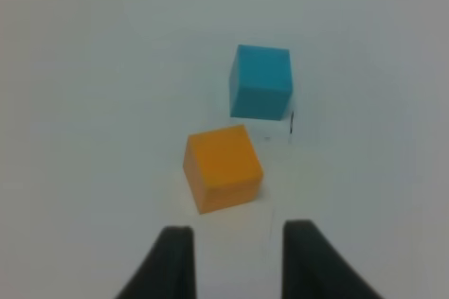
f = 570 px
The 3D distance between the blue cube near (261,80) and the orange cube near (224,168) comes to 82 millimetres.
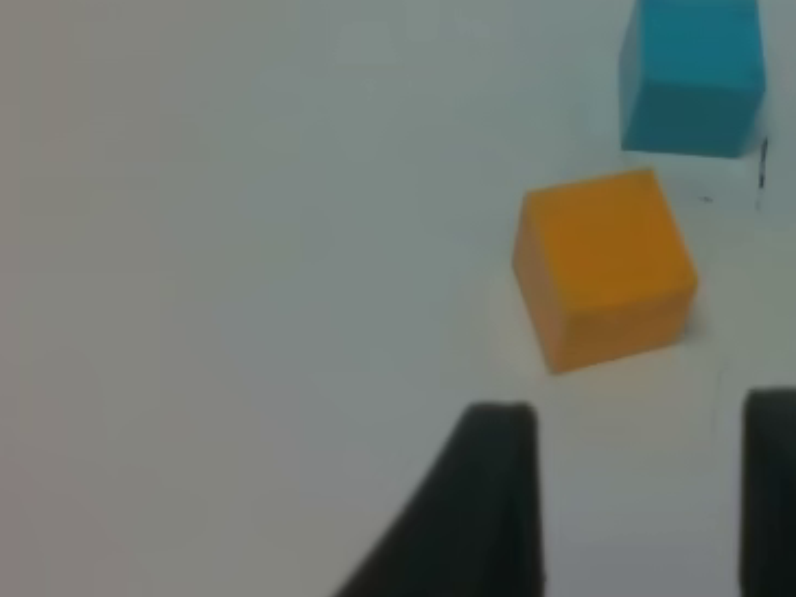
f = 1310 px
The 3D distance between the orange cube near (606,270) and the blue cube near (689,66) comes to 81 millimetres.
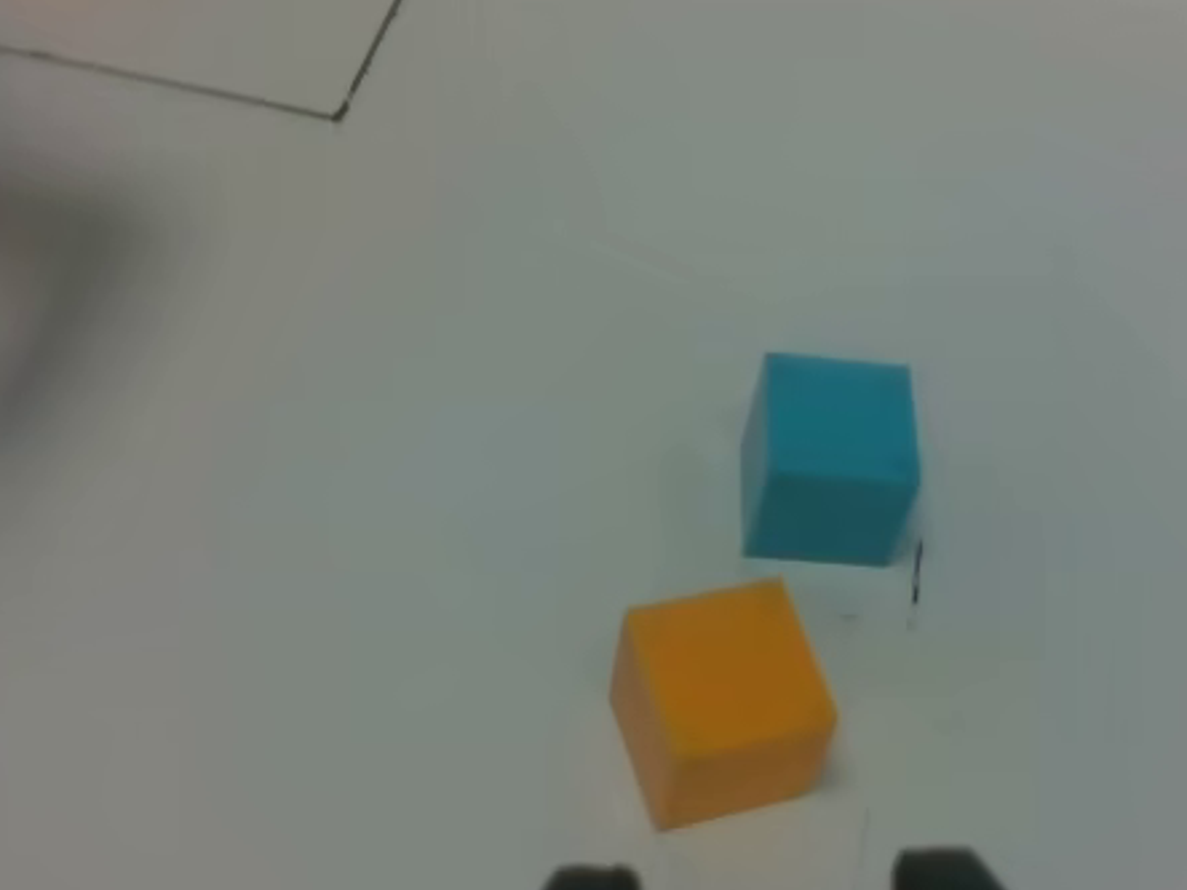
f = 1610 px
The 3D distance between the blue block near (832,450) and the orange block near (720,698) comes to 82 millimetres.
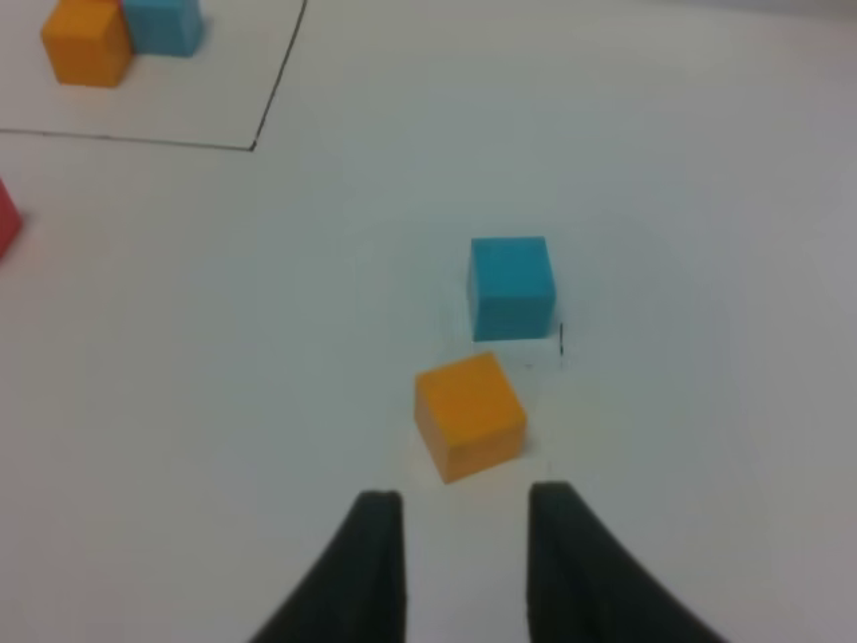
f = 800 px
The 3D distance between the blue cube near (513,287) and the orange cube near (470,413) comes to 79 millimetres.
